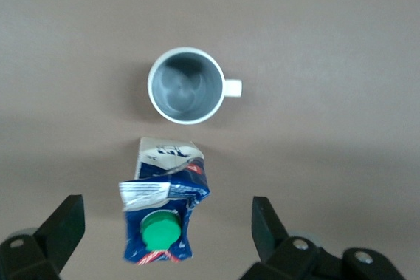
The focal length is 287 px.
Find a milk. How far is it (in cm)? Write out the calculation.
Pixel: (162, 215)
Edge pixels: (123, 202), (207, 196)
Size in the image = √((207 − 123)² + (202 − 196)²) = 84 px
Actual size ≈ 6.5 cm
Depth = focal length × actual size / size in the image = 287 × 6.5 / 84 = 22.2 cm
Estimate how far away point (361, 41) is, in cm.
41.4
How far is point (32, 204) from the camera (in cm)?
38.9
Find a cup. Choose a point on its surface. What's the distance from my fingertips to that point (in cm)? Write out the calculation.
Where the fingertips would meet: at (168, 215), depth ≈ 16.4 cm
Cup: at (185, 84), depth ≈ 39.4 cm
Forward = object depth − fingertip depth = 39.4 − 16.4 = 23.0 cm
Right of the fingertips ≈ 1.0 cm
Down from the fingertips ≈ -9.2 cm
Straight-line distance = √(forward² + right² + down²) = √(23.0² + 1.0² + (-9.2)²) = 24.8 cm
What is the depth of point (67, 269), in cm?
40.0
